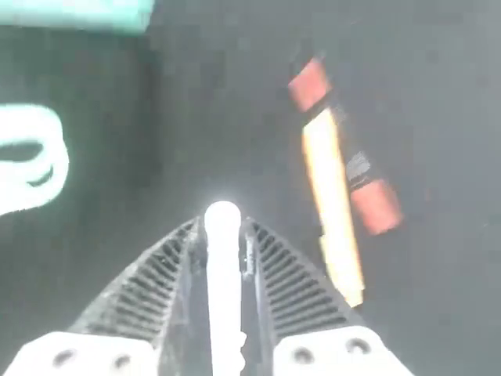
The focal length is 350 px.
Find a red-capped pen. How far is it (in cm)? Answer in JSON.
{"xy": [368, 204], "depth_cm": 30.4}
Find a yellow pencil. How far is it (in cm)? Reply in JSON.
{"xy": [333, 227], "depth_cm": 29.0}
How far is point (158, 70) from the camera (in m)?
0.27
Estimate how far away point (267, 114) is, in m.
0.29
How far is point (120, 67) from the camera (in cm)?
25.9
